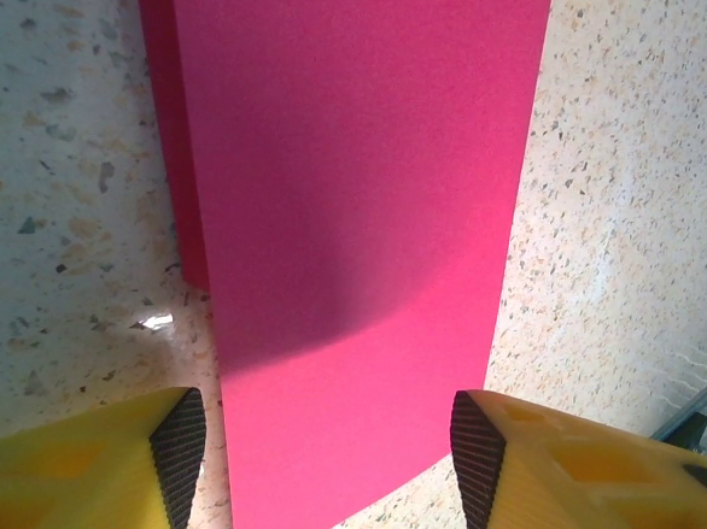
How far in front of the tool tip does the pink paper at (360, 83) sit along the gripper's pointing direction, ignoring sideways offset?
~26 millimeters
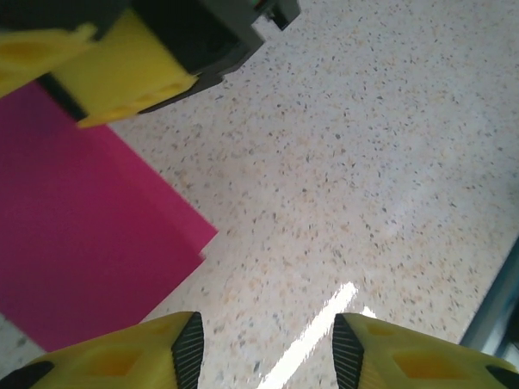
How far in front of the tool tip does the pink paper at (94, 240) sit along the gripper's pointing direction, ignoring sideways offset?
~70 millimeters
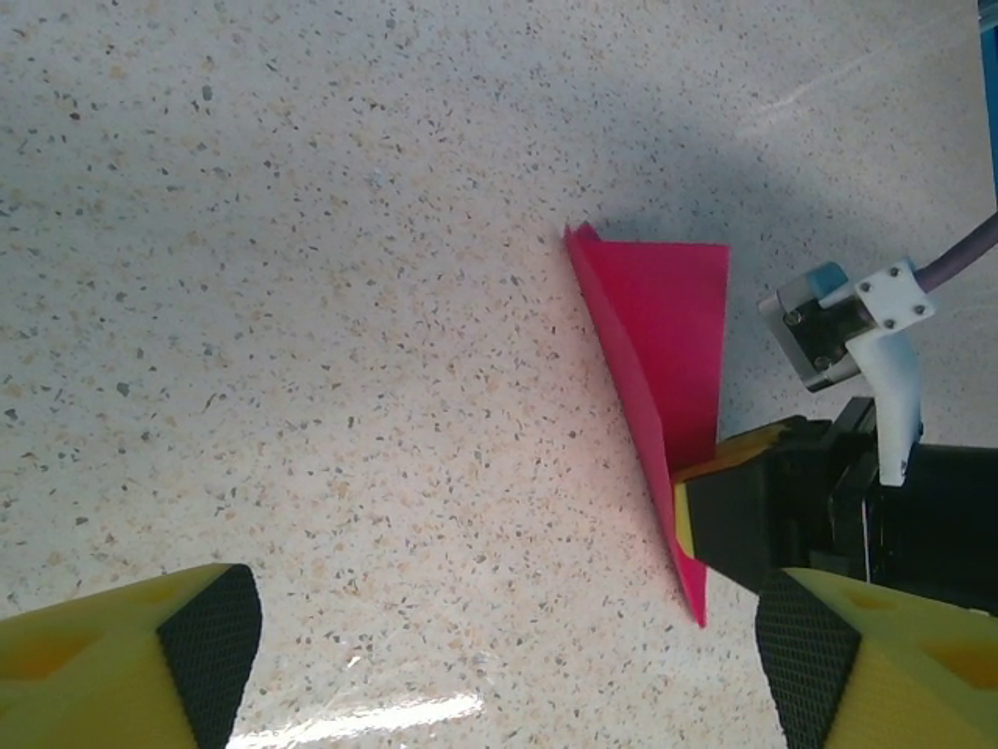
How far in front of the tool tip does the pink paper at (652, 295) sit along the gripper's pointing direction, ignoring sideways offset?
~198 millimeters
